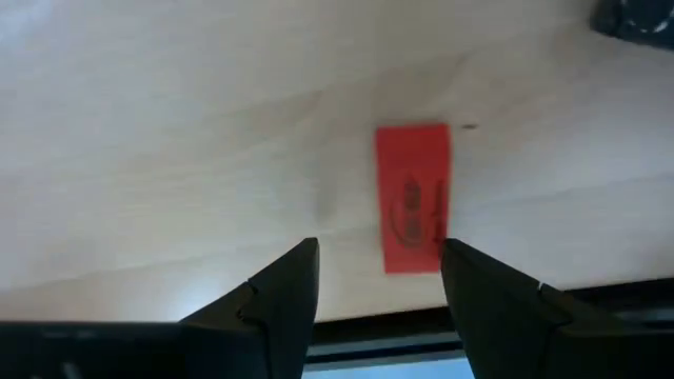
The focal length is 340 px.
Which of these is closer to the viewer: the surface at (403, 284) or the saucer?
saucer not found

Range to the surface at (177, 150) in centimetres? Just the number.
10.7

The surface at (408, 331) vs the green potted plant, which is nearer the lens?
not in view

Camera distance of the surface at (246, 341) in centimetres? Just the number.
6.3

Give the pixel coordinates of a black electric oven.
can't see any black electric oven

